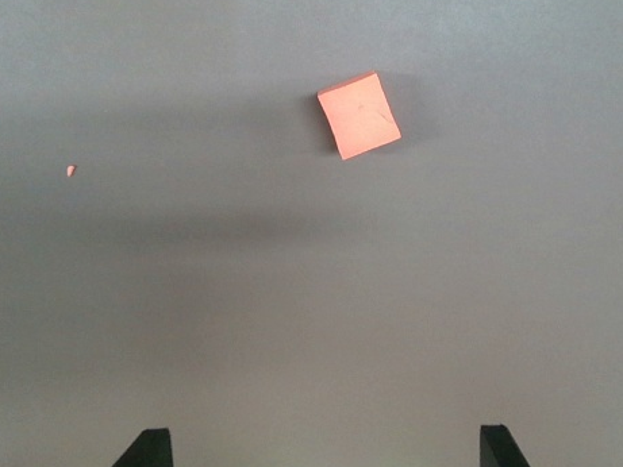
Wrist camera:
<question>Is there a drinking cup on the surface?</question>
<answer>No, there isn't.</answer>
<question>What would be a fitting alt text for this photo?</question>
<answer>Orange block and small fragment on grey surface</answer>
<question>Can you estimate how far the tiny orange crumb at (70, 172) is from point (119, 396)? Tell me briefly.</question>
<answer>About 0.279 meters.</answer>
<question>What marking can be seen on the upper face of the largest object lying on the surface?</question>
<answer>It has a small, faint dark scuff near its middle.</answer>
<question>is the tiny orange crumb at (70, 172) further away than 0.8 meters from cam
Write 1 for yes and 0 for no.</question>
<answer>0</answer>
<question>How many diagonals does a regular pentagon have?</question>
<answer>Five</answer>
<question>How far back from the lens is the orange block at (360, 115)? Tell me briefly.</question>
<answer>Approximately 0.481 meters.</answer>
